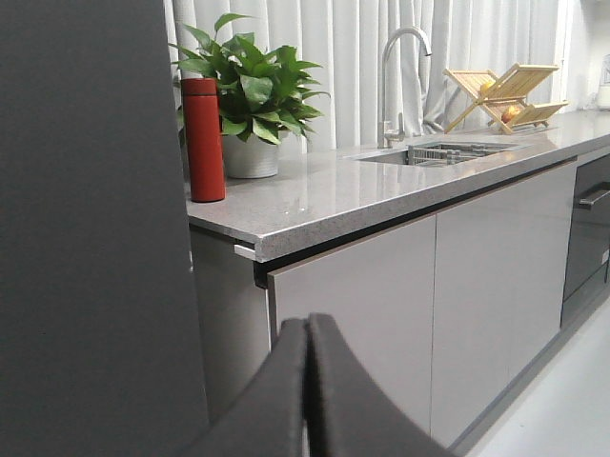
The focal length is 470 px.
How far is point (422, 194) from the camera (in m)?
1.00
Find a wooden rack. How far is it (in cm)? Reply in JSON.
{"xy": [500, 90], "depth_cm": 217.7}
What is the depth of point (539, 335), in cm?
180.7
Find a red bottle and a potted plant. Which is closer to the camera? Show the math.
Red bottle: pixel (202, 138), depth ≈ 91.0 cm
Potted plant: pixel (253, 106), depth ≈ 106.4 cm
Comparison: 91.0 < 106.4
Closer to the camera: red bottle
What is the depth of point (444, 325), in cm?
118.5
